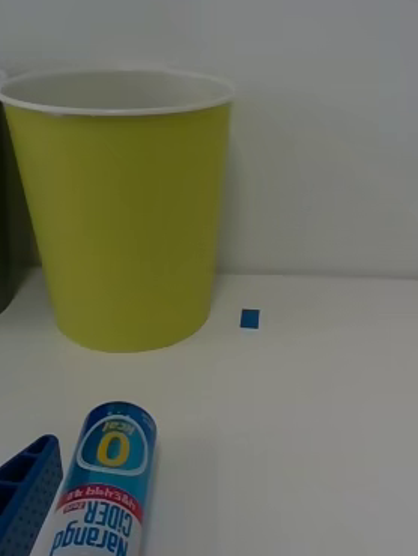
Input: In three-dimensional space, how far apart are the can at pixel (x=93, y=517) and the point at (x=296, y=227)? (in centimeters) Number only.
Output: 43.6
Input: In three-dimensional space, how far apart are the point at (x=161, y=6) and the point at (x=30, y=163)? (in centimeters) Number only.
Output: 21.8
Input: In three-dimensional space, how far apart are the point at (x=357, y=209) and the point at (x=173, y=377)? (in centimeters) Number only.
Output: 29.7
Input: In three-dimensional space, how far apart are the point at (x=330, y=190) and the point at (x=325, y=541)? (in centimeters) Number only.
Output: 39.8
